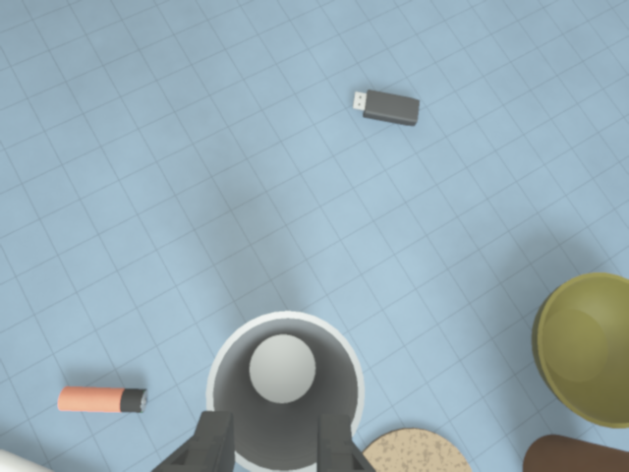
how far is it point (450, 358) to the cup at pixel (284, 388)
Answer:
About 12.0 centimeters.
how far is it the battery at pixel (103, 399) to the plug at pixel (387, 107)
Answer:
About 28.1 centimeters.
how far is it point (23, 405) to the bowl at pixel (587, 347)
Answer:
About 38.8 centimeters.
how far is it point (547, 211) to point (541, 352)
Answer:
About 11.7 centimeters.
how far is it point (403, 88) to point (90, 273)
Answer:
About 27.3 centimeters.
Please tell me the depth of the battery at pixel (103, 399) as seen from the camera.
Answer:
26.0 centimeters.
